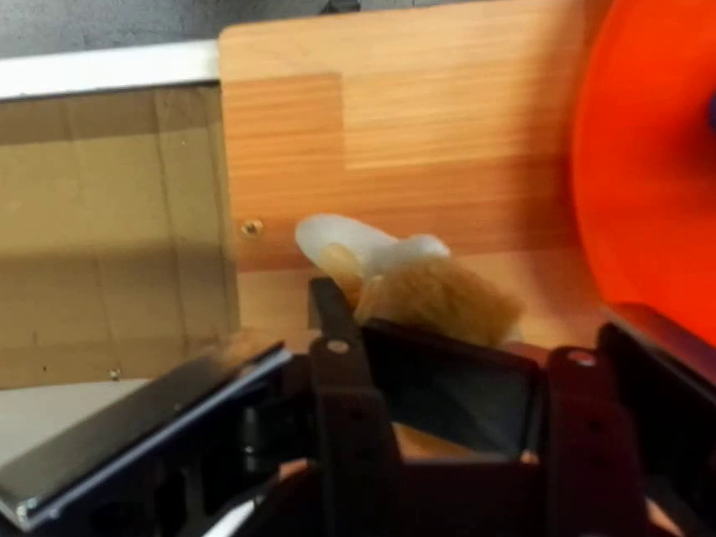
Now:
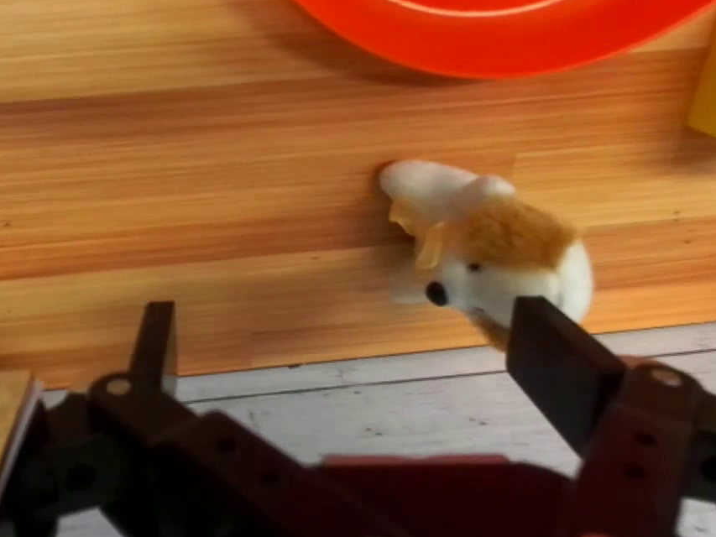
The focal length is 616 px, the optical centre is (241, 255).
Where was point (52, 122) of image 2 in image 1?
hidden
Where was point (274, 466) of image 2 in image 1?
on the gripper
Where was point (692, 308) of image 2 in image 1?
out of view
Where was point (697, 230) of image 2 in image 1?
out of view
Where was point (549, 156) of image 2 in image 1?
out of view
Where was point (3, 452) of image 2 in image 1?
on the gripper
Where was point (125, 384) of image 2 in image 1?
on the gripper
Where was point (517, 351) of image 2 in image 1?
on the gripper
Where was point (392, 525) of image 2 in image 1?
on the gripper
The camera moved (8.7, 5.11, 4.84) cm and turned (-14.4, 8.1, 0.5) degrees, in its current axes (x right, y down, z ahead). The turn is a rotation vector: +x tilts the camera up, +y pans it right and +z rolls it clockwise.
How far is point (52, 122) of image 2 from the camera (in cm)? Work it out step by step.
Match in image 1: hidden, so can't triangulate
Depth by eye: about 19.5 cm
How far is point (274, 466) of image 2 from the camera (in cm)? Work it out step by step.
Match in image 1: it moves with the camera, so can't triangulate
Depth by eye: about 8.5 cm
